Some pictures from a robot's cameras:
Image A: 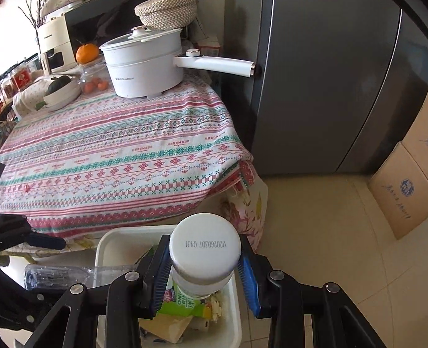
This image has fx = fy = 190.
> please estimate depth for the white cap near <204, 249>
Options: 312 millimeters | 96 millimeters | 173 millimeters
96 millimeters
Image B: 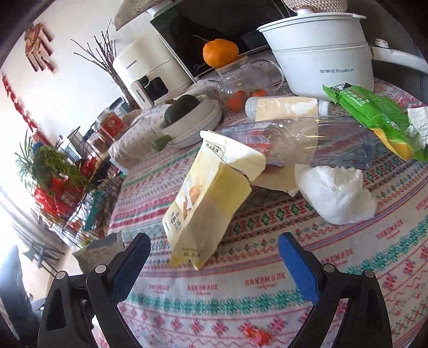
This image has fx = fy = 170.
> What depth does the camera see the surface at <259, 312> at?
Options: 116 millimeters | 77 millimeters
116 millimeters
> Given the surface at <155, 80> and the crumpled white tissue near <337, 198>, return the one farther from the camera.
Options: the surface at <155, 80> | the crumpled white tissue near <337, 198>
the surface at <155, 80>
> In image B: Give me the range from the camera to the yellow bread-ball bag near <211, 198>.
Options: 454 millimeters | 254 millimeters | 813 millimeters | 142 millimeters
142 millimeters
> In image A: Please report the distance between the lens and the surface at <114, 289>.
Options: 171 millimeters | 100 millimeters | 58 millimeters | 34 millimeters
58 millimeters
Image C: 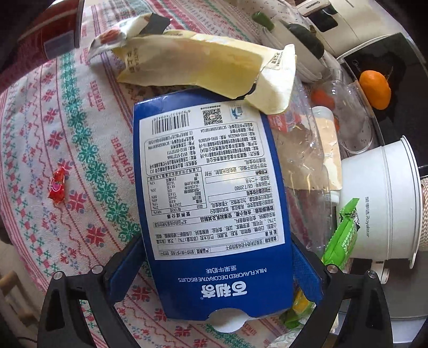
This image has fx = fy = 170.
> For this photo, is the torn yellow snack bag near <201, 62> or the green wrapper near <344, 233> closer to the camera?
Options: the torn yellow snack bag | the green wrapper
the torn yellow snack bag
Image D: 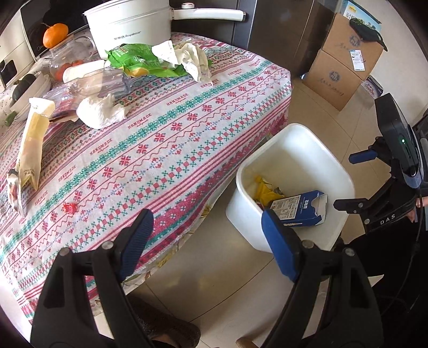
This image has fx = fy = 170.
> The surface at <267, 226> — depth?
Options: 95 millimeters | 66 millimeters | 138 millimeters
95 millimeters
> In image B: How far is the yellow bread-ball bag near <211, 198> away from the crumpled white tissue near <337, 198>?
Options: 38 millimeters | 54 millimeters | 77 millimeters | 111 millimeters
111 millimeters
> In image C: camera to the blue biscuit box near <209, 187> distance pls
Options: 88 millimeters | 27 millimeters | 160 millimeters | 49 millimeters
88 millimeters
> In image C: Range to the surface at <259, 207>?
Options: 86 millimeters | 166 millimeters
86 millimeters
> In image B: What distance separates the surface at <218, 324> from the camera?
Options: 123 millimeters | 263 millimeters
123 millimeters
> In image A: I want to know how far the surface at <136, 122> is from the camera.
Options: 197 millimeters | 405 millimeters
405 millimeters
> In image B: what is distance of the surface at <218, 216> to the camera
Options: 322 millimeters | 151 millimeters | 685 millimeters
151 millimeters
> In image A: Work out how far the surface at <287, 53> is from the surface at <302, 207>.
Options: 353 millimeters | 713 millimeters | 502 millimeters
502 millimeters
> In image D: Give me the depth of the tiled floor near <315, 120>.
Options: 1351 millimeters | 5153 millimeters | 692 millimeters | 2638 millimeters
692 millimeters
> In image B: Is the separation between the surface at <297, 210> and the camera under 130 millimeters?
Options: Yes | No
No
